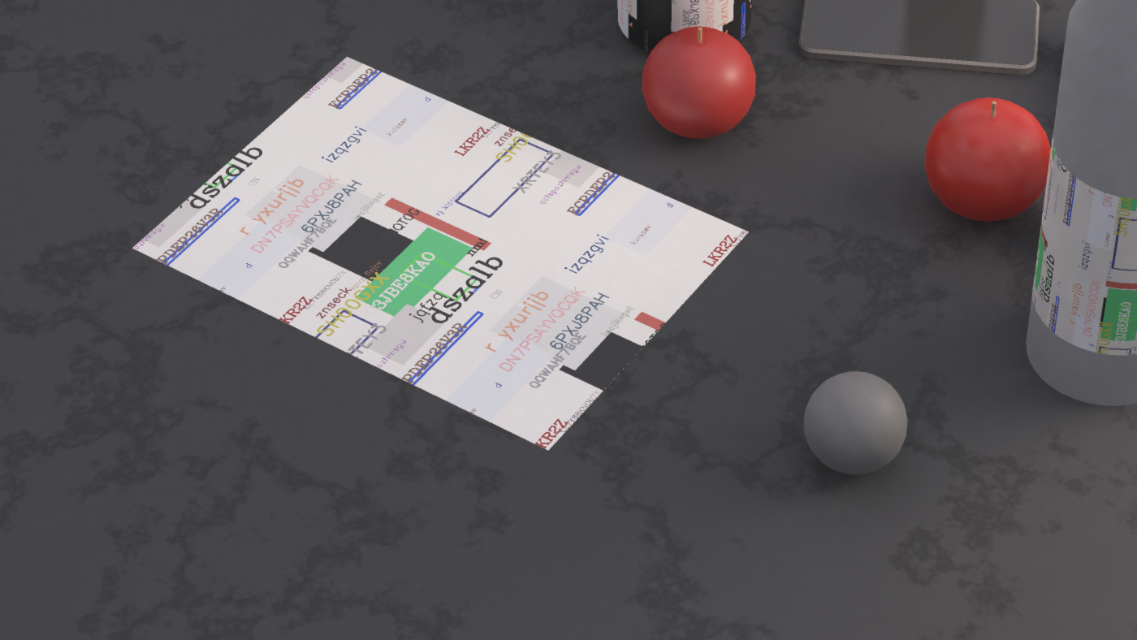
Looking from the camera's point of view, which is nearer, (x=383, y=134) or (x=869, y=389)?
(x=869, y=389)

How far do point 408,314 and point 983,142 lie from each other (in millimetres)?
346

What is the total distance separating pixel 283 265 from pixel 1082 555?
495 millimetres

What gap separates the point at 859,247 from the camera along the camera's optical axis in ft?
5.767

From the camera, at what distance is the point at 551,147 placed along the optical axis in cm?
182.5

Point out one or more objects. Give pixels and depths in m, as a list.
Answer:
- ball (855, 422): 1.591 m

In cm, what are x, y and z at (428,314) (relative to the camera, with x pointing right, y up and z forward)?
(-8.1, 0.3, 172.3)

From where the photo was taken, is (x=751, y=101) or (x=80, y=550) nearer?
(x=80, y=550)

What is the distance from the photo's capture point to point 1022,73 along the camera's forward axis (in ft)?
6.114

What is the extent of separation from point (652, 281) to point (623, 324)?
0.129ft

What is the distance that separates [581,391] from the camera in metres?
1.678

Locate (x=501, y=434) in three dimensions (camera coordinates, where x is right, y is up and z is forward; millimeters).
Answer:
(-37, -63, 1655)

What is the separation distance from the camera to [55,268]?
5.760 ft

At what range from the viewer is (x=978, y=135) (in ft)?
5.670

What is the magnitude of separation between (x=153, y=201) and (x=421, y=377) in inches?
8.82

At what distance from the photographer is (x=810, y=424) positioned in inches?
63.26

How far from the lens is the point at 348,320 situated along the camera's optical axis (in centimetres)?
172.1
